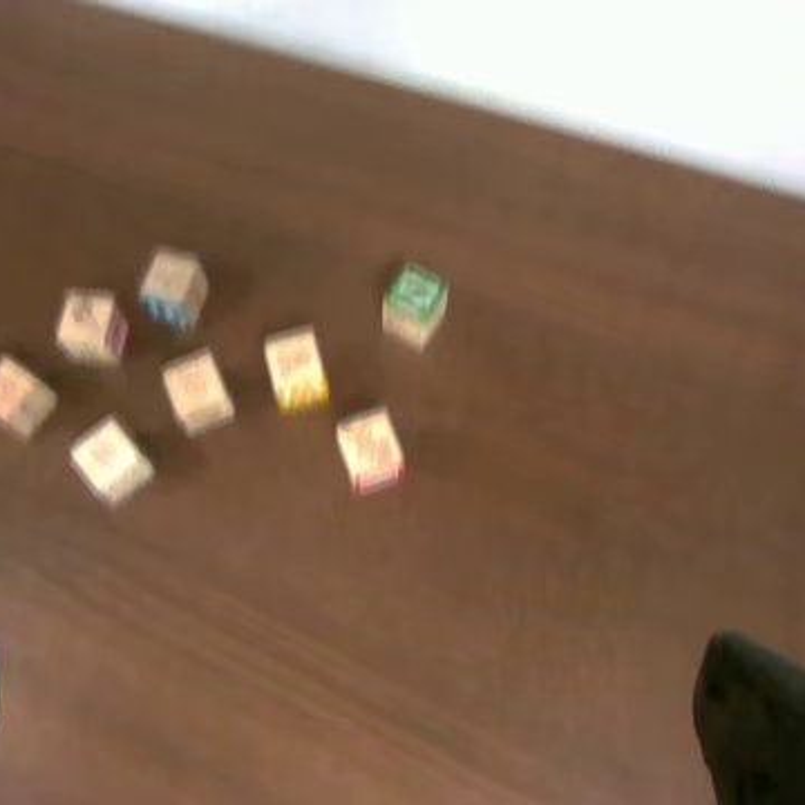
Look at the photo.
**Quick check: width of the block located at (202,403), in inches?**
1.3in

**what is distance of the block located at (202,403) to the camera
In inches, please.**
16.3in

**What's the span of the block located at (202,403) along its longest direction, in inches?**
1.8in

